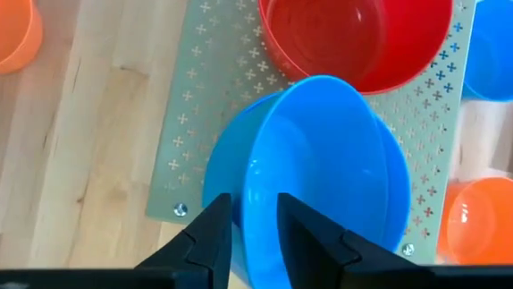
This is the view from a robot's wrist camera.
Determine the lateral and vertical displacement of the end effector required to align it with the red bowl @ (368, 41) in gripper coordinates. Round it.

9 cm right, then 6 cm up

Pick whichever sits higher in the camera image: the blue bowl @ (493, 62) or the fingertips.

the blue bowl @ (493, 62)

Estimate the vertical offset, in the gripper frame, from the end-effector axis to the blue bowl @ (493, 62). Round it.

4 cm up

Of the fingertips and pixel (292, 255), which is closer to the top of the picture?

the fingertips

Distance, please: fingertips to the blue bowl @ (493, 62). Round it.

approx 44 cm

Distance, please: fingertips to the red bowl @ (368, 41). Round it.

approx 17 cm

